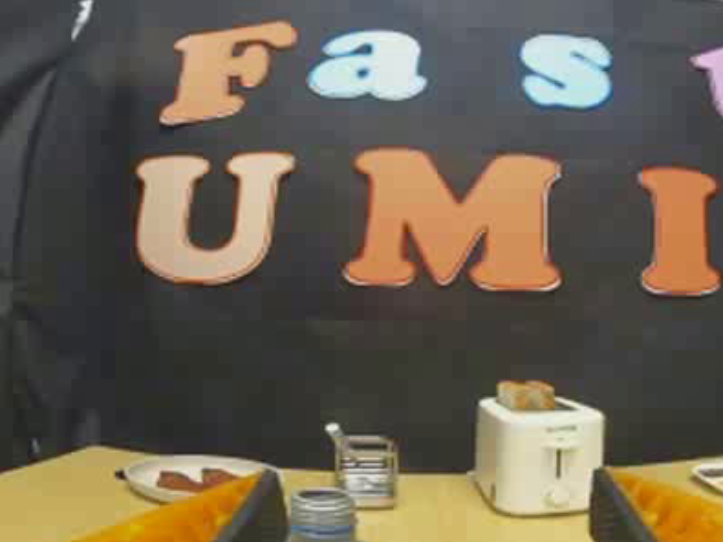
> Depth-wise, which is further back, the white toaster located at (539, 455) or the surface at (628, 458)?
It's the surface at (628, 458).
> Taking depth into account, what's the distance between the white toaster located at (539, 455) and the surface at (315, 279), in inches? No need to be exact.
17 in or so.
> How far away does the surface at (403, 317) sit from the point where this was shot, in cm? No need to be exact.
Approximately 82 cm.
